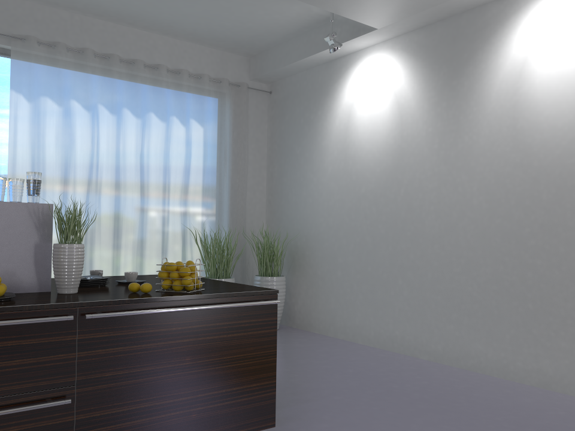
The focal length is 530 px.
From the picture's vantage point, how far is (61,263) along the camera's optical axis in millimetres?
2575

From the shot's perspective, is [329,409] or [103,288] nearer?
[103,288]

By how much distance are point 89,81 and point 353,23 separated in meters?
2.86

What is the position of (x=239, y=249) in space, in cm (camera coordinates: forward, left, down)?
(681, 61, 44)

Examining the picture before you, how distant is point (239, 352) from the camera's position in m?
2.81

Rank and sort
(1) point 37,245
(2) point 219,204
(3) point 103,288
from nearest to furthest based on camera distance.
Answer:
1. (1) point 37,245
2. (3) point 103,288
3. (2) point 219,204

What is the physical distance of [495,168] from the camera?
4.52 m

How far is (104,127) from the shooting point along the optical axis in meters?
5.82

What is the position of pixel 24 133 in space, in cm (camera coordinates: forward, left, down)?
(532, 263, -82)

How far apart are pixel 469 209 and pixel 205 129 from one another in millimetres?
3348

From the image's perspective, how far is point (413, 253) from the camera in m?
5.18

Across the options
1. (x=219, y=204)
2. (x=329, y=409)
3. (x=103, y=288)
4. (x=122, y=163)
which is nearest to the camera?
(x=103, y=288)

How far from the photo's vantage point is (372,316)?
557cm

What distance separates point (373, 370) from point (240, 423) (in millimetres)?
2040

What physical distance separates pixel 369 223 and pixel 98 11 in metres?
3.66

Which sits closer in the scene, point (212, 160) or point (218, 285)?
point (218, 285)

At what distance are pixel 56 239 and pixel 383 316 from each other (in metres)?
3.46

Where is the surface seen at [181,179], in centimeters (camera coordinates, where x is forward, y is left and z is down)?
(632, 126, -42)

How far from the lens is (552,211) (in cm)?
412

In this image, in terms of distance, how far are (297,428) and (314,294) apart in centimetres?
317

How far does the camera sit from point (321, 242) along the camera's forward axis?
20.5 ft

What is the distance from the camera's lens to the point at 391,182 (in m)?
5.43

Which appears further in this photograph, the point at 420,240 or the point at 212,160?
the point at 212,160
